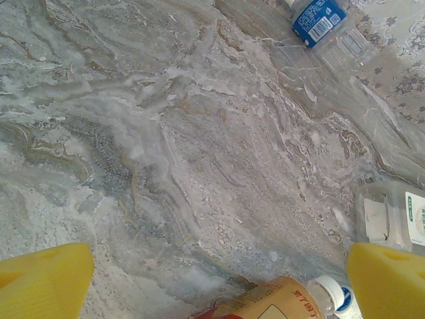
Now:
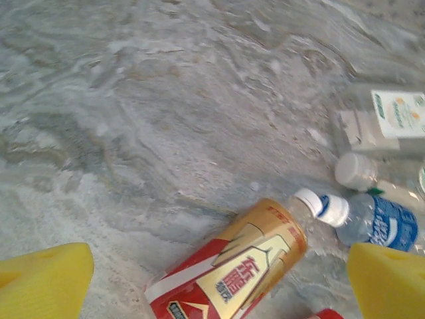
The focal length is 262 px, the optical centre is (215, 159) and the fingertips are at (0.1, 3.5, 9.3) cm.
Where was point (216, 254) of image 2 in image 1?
out of view
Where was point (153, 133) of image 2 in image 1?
[187, 171]
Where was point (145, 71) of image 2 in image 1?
[194, 105]
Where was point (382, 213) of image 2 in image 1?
out of view
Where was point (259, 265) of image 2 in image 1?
out of view
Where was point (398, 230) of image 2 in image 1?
out of view
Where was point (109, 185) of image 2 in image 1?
[127, 216]
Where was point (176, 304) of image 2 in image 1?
out of view
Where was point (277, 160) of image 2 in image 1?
[299, 234]
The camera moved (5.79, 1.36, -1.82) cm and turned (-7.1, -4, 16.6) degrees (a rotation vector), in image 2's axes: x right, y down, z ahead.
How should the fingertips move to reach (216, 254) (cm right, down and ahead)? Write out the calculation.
Match in image 1: out of view, so can't triangulate
Estimated depth ≈ 20.7 cm
Right of the camera = (x - centre x) * depth / focal length = (216 - 215) * 20.7 / 262 = 0.1 cm
Down from the camera = (y - centre y) * depth / focal length = (254 - 159) * 20.7 / 262 = 7.5 cm
Offset = (right, down, depth) - fingertips = (0.1, 7.5, 20.7) - (0.1, 3.5, 9.3) = (0.0, 4.0, 11.4) cm
Between the fingers? no
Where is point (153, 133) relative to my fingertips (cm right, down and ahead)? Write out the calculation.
Match in image 1: (187, 171)
Lens distortion: small
With the camera's turn undone = (187, 171) rotated by (7.1, 4, -16.6) degrees = (205, 144)
Shift in x = 205 - 153 = 52 px
Pixels from centre = 205 - 215 = -10 px
Depth = (focal length * move right - pixels from centre * move ahead) / shift = (262 * 5.79 - (-10) * (-1.82)) / 52 = (1516.98 - 18.2) / 52 = 1498.78 / 52 = 28.8 cm
Right of the camera = (x - centre x) * depth / focal length = (153 - 215) * 28.8 / 262 = -6.8 cm
Down from the camera = (y - centre y) * depth / focal length = (133 - 159) * 28.8 / 262 = -2.9 cm
Offset = (right, down, depth) - fingertips = (-6.8, -2.9, 28.8) - (0.1, 3.5, 9.3) = (-6.9, -6.4, 19.5) cm
Between the fingers? no
